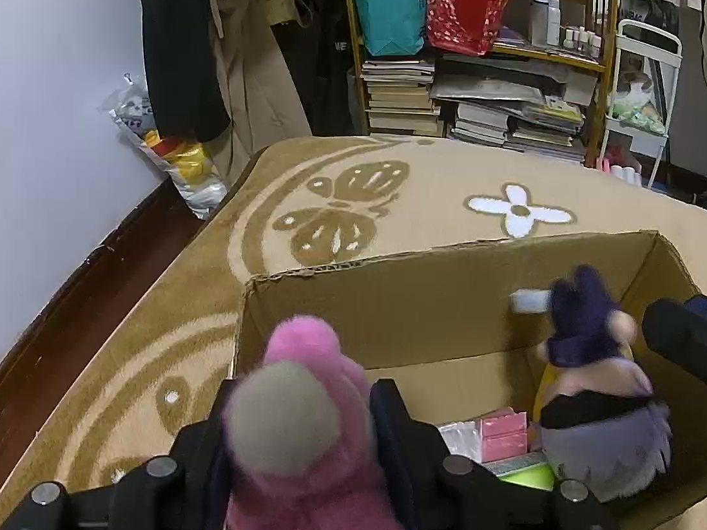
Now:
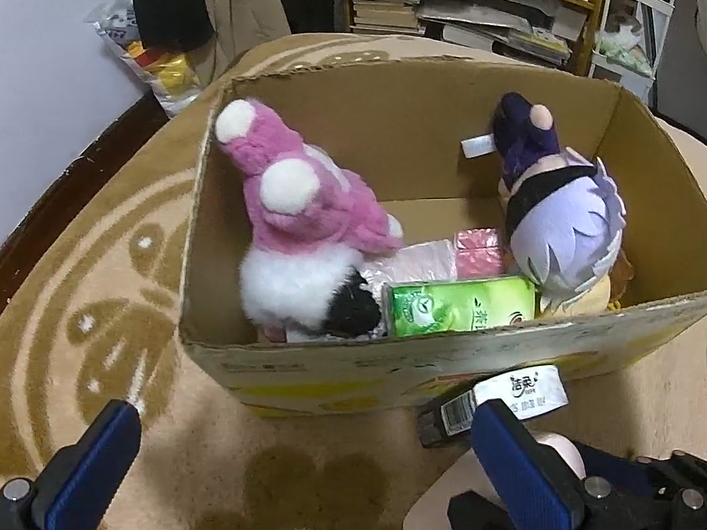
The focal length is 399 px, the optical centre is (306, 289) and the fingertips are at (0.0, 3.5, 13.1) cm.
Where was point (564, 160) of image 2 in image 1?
[616, 381]
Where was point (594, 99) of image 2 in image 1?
[628, 249]
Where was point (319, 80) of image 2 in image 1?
[346, 277]
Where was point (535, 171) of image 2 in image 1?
[584, 382]
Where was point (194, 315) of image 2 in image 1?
out of view
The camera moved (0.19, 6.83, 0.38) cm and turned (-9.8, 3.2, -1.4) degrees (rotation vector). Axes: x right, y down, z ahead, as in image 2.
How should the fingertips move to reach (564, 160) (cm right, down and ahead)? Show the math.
Match in image 1: (616, 381)
Lens distortion: too large to triangulate
Depth by eye ≈ 14.6 cm
Right of the camera ≈ 11.7 cm
Down from the camera ≈ -5.8 cm
From the fingertips = (right, down, depth) - fingertips = (11.7, -5.8, 14.6) - (0.0, 3.5, 13.1) = (11.7, -9.3, 1.5) cm
Is that point where the fingertips would close? no
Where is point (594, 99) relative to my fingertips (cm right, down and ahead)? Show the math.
Match in image 1: (628, 249)
Lens distortion: too large to triangulate
Depth by eye ≈ 17.5 cm
Right of the camera ≈ 17.6 cm
Down from the camera ≈ -11.6 cm
From the fingertips = (right, down, depth) - fingertips = (17.6, -11.6, 17.5) - (0.0, 3.5, 13.1) = (17.6, -15.1, 4.4) cm
Is that point where the fingertips would close? no
